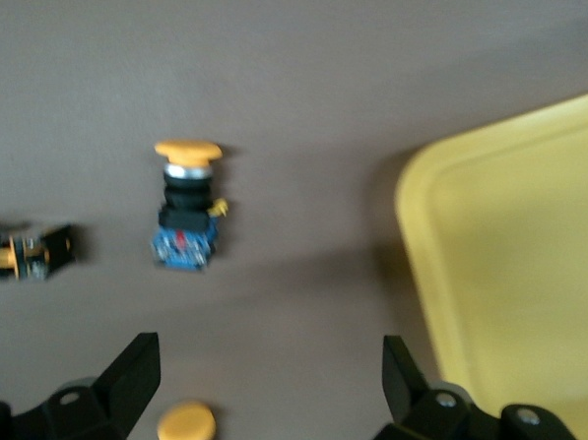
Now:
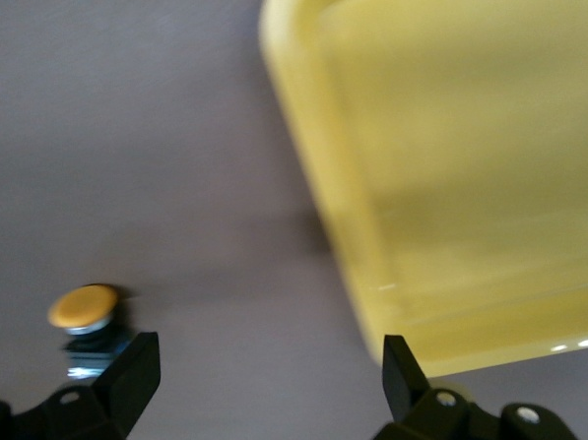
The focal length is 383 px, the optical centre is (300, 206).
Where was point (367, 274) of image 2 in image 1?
hidden
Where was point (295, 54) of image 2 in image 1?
[424, 215]
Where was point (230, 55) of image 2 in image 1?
[356, 208]
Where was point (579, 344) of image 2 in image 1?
out of view
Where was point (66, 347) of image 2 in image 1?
out of view
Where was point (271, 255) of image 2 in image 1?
[372, 377]
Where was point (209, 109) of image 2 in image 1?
[332, 250]
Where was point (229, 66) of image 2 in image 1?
[354, 216]
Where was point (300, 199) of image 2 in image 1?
[404, 326]
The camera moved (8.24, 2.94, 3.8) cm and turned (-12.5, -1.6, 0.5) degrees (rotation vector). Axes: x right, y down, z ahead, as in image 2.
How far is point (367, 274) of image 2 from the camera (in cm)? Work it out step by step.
Same point in image 1: hidden, so can't triangulate
Depth by eye ≈ 23.5 cm
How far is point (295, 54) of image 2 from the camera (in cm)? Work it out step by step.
Same point in image 1: (424, 215)
Lens distortion: small
Without the rotation = (424, 215) rotated by (12.5, 1.6, -0.5) degrees = (438, 129)
Disparity in x = 438 − 295 = 143 px
Pixels from centre = 438 − 300 = 138 px
Depth = (focal length × move right − pixels from centre × move ahead) / disparity = (383 × 8.24 − 138 × 3.8) / 143 = (3155.92 − 524.4) / 143 = 2631.52 / 143 = 18.4 cm
